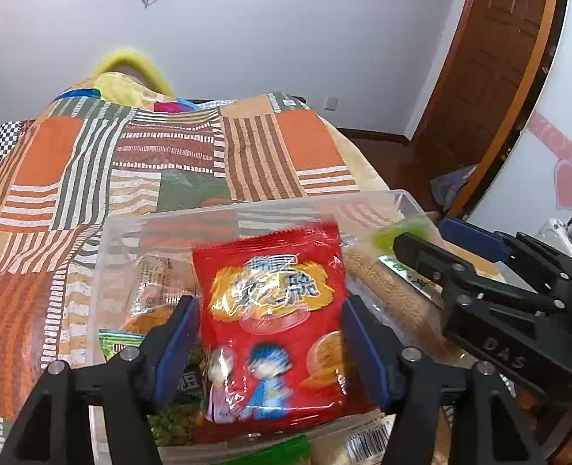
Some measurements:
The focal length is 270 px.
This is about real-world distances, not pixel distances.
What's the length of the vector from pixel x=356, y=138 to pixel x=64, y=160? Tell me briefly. As the crow flies, pixel x=356, y=138 to pixel x=64, y=160 is 185.4 cm.
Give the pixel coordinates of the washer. I can't answer that: there isn't a washer in the photo.
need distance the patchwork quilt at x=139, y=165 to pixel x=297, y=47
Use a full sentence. The Euclidean distance from the patchwork quilt at x=139, y=165 to pixel x=297, y=47 measures 127.3 cm.
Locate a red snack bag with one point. x=276, y=325
